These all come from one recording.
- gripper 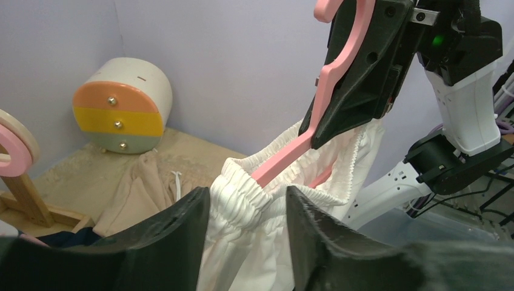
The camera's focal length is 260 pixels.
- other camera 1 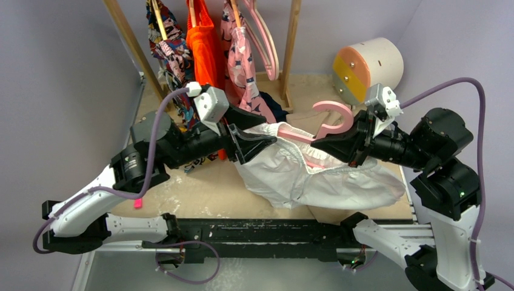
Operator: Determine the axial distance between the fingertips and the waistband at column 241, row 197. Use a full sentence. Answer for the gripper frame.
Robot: The remaining forward travel before the fingers are even with the waistband at column 241, row 197 is 0.006 metres.
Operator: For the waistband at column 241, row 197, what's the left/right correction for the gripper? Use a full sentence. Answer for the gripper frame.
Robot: Laterally, the waistband at column 241, row 197 lies away from the gripper tips by 0.004 metres left.
